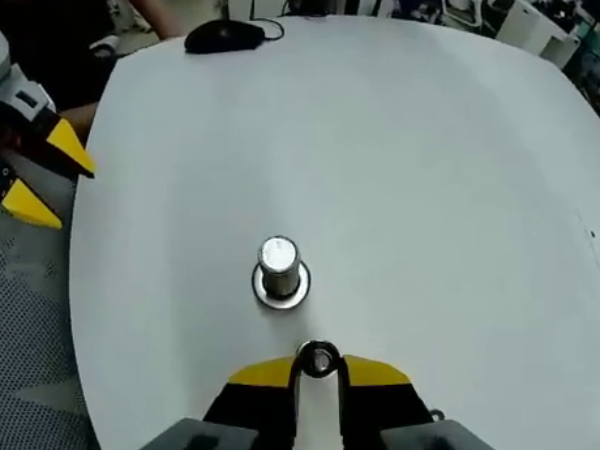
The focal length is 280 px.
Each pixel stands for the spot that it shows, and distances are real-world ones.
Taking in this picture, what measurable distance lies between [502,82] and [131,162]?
0.564m

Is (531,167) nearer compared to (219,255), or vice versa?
(219,255)

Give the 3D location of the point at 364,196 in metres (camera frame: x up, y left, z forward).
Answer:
(0.023, -0.052, 0.216)

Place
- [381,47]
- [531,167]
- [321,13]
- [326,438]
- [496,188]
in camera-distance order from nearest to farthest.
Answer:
[326,438], [496,188], [531,167], [381,47], [321,13]

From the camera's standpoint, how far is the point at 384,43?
338 mm

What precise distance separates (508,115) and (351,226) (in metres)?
0.323

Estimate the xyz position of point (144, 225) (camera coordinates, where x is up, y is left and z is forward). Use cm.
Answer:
(0.1, 12.7, 19.8)

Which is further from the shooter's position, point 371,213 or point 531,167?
point 531,167

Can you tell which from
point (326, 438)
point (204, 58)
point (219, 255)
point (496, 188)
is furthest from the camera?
point (204, 58)

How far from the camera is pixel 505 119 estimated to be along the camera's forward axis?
287mm

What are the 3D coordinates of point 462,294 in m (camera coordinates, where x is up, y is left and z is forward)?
(-0.053, -0.127, 0.183)

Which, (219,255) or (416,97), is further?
(416,97)

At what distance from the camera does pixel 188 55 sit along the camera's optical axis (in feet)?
1.013

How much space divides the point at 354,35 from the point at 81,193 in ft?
1.366

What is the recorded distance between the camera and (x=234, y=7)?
1.351 meters

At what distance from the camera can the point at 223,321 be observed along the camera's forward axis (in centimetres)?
17.1

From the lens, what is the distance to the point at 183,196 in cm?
21.0

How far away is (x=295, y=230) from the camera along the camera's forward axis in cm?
20.1

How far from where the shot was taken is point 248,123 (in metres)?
0.246

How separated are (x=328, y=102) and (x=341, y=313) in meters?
0.206

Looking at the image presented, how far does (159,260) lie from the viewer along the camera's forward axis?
0.187 m

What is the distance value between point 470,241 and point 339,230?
4.57 inches

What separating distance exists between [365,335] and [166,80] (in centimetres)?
35.3
